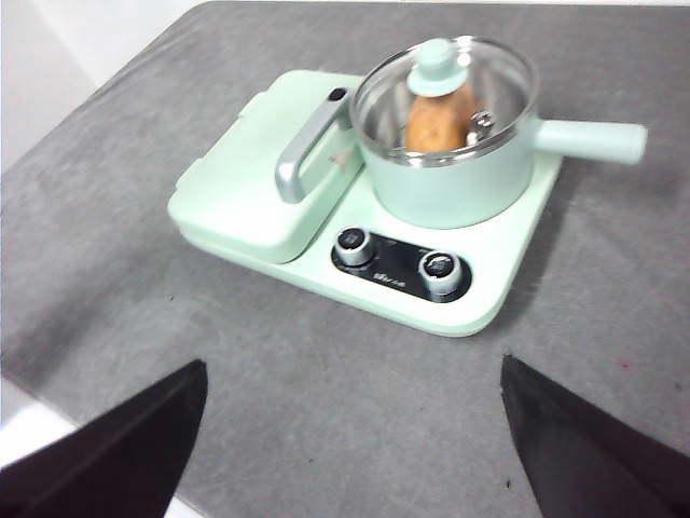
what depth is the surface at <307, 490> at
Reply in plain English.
It's about 39.0 cm away.

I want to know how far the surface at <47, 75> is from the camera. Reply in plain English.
The surface at <47, 75> sits about 138.5 cm away.

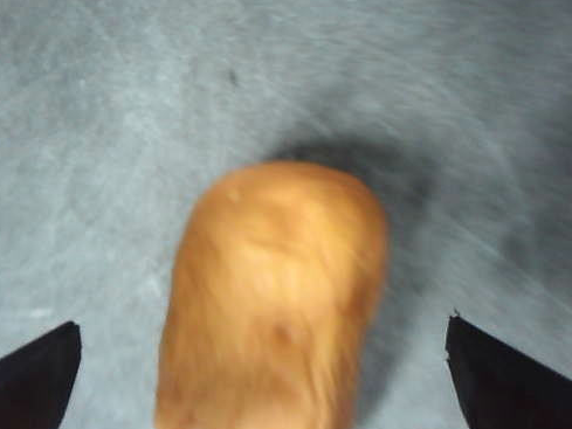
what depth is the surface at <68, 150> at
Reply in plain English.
It's about 16.1 cm away.

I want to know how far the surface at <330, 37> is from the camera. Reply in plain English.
The surface at <330, 37> sits about 14.4 cm away.

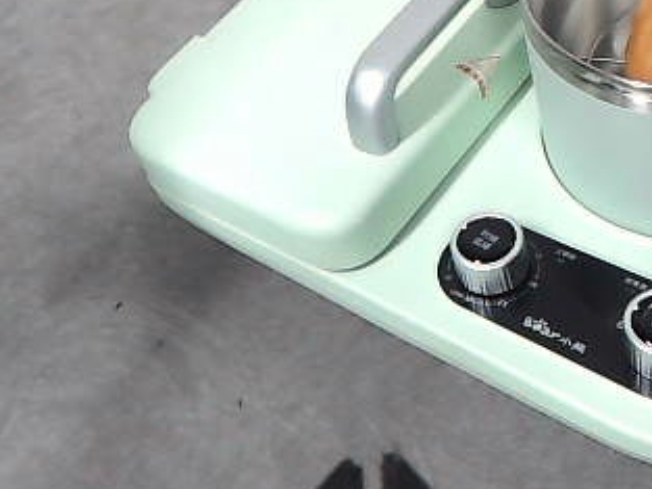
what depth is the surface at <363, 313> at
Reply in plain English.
It's about 45.3 cm away.

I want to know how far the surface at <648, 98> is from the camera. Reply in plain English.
The surface at <648, 98> sits about 34.5 cm away.

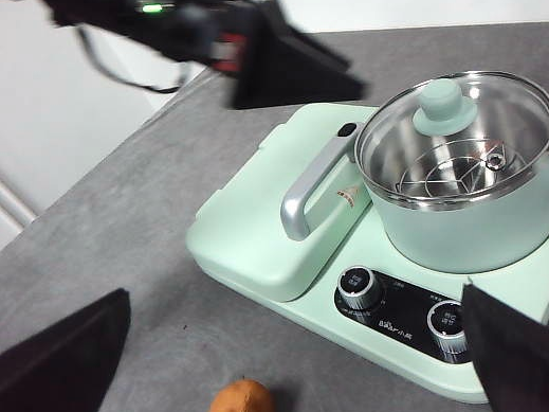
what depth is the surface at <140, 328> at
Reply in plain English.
It's about 58.6 cm away.

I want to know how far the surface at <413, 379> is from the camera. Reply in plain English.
The surface at <413, 379> sits about 36.7 cm away.

